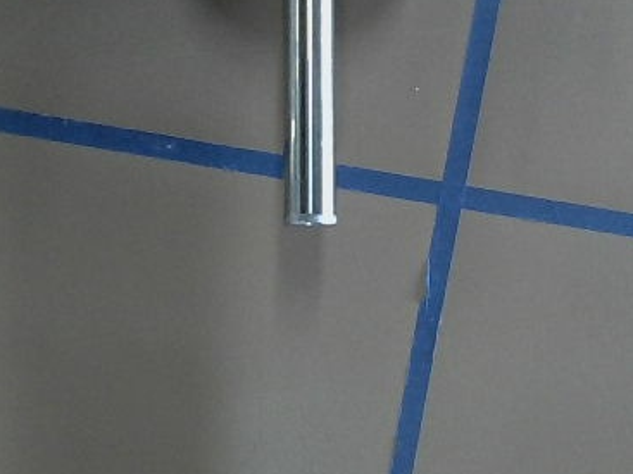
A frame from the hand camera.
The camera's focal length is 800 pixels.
Check whether the distance from the camera to pixel (123, 181) exceeds 20 inches.
No.
Check whether the distance from the camera to pixel (68, 369) exceeds 23 inches.
No.
Check whether the distance from the camera to pixel (520, 268) exceeds 29 inches.
No.
Check whether the distance from the camera to pixel (287, 245) exceeds 20 inches.
No.
Check whether the distance from the camera to pixel (542, 11) exceeds 20 inches.
No.
